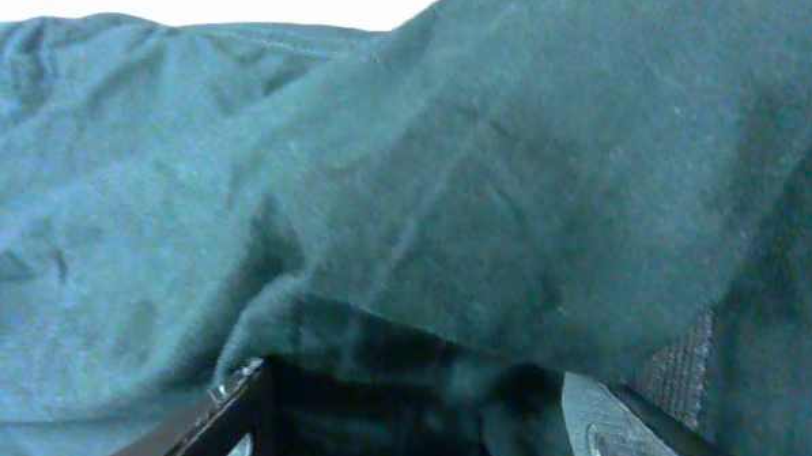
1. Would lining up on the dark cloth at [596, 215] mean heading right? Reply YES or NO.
YES
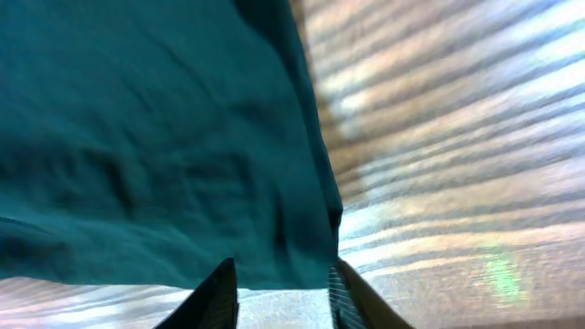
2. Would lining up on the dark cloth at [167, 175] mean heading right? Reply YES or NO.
NO
